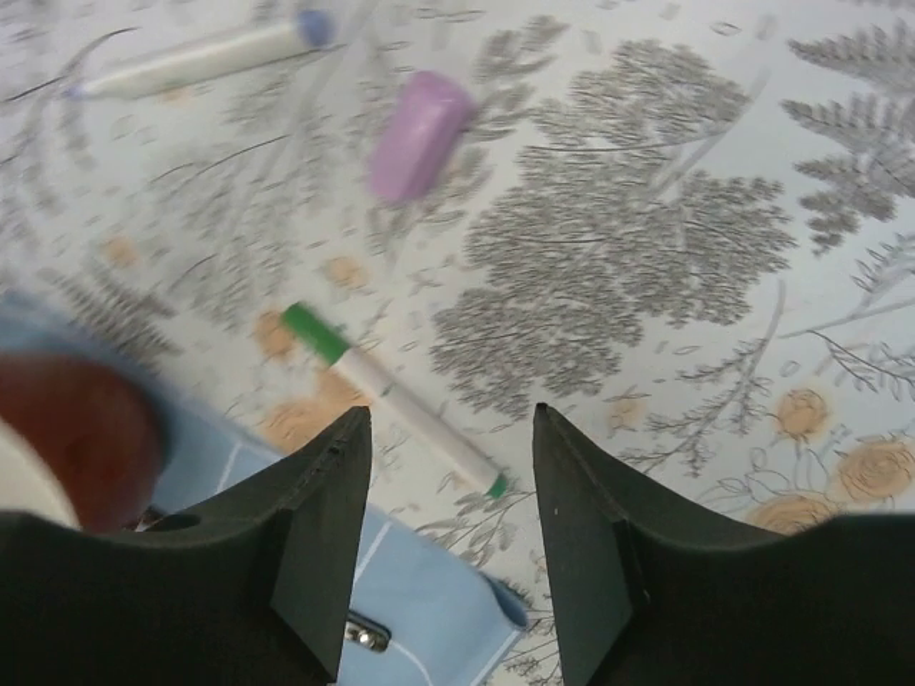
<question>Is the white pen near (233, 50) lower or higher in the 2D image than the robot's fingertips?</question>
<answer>In the 2D image, the white pen near (233, 50) appears higher than the robot's fingertips.</answer>
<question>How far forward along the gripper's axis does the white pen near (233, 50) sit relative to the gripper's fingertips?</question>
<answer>It's 0.136 m.</answer>
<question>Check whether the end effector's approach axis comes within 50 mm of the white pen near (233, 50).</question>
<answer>No.</answer>
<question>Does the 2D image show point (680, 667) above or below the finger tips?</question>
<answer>In the 2D image, point (680, 667) is below the finger tips.</answer>
